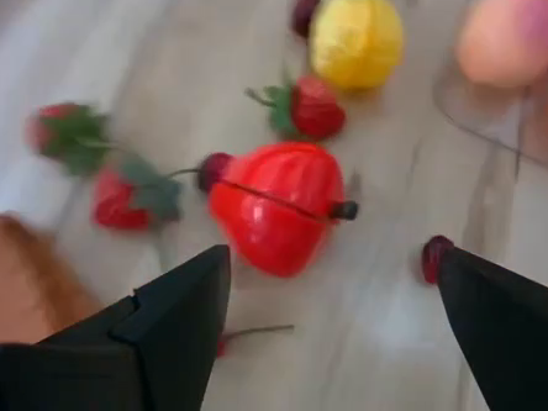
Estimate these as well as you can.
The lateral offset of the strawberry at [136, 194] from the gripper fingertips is 8.5cm left.
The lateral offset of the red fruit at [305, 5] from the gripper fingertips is 0.7cm left.
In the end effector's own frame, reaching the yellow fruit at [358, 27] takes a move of 1.9cm right, 6.5cm up and 11.9cm forward.
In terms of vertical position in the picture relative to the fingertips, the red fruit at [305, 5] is further up.
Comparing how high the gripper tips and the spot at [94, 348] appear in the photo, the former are higher.
